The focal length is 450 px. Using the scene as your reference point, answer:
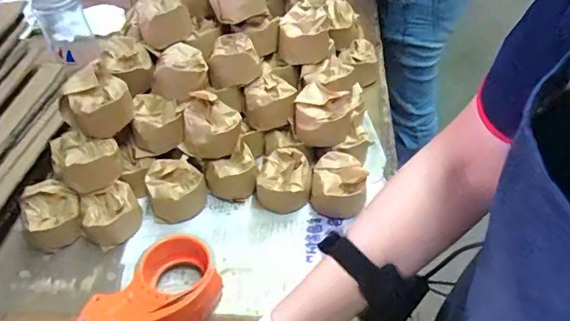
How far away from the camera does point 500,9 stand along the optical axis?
119.3 cm

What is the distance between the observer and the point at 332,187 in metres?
0.592

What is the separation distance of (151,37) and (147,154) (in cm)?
17.7

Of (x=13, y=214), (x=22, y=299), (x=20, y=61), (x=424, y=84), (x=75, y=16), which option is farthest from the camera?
(x=424, y=84)

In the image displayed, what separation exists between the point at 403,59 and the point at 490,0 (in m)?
0.259

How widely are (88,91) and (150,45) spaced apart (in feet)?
0.446

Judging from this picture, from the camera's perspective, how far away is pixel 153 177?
0.607m

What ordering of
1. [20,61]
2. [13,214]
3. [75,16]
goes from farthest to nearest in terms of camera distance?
[75,16]
[20,61]
[13,214]

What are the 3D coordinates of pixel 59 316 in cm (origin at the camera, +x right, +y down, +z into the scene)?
(-26.7, 18.5, 53.6)

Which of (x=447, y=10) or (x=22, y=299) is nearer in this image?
(x=22, y=299)

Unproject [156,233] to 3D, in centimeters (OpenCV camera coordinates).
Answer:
(-17.0, 9.7, 59.9)

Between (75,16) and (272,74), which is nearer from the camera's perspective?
(272,74)

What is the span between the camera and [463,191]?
1.194 ft

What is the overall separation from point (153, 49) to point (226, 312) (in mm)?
398

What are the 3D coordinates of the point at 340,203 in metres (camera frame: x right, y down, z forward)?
(0.074, 0.058, 0.610)

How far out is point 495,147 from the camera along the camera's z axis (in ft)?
1.131

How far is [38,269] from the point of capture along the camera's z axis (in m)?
0.580

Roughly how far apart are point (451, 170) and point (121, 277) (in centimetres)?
42.1

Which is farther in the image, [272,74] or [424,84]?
[424,84]

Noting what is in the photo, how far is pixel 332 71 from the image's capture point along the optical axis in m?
0.690

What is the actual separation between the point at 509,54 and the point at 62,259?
564 millimetres

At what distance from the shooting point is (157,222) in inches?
24.38

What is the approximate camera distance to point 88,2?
1.168m
